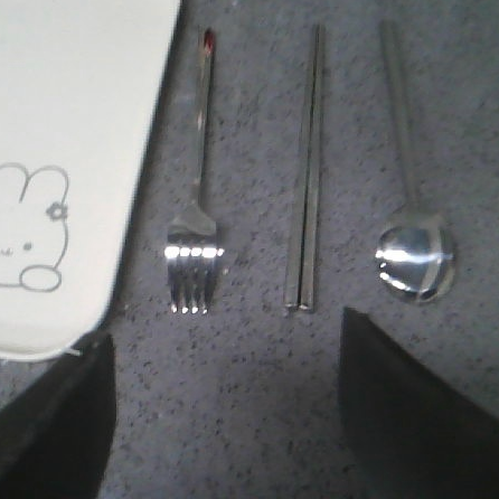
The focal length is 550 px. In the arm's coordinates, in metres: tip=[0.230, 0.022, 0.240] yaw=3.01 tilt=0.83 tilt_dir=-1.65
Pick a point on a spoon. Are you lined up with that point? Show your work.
Spoon: at (415, 257)
Where the gripper would land, going straight down: (251, 433)
Offset right in the picture ~ 0.082 m
Offset up in the picture ~ 0.077 m
Picture right, in the arm's axes = (cos(yaw), sin(yaw)) = (cos(3.01), sin(3.01)) = (-0.991, 0.131)
Picture up, in the arm's axes = (-sin(yaw), cos(yaw)) = (-0.131, -0.991)
Move = offset right * picture right + offset up * picture up = 0.082 * (-0.991, 0.131) + 0.077 * (-0.131, -0.991) = (-0.091, -0.066) m
Target = tip + move = (0.230, 0.022) + (-0.091, -0.066) = (0.139, -0.044) m
Length of the move = sqrt((-0.091)**2 + (-0.066)**2) = 0.112 m
Lined up (within 0.02 m)? 0.112 >= 0.02, so no
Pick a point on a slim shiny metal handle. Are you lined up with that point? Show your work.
Slim shiny metal handle: at (387, 28)
Where the gripper would land, going straight down: (251, 433)
Offset right in the picture ~ 0.091 m
Offset up in the picture ~ 0.229 m
Picture right, in the arm's axes = (cos(yaw), sin(yaw)) = (cos(3.01), sin(3.01)) = (-0.991, 0.131)
Picture up, in the arm's axes = (-sin(yaw), cos(yaw)) = (-0.131, -0.991)
Move = offset right * picture right + offset up * picture up = 0.091 * (-0.991, 0.131) + 0.229 * (-0.131, -0.991) = (-0.120, -0.215) m
Target = tip + move = (0.230, 0.022) + (-0.120, -0.215) = (0.110, -0.193) m
Length of the move = sqrt((-0.120)**2 + (-0.215)**2) = 0.246 m
Lined up (within 0.02 m)? 0.246 >= 0.02, so no
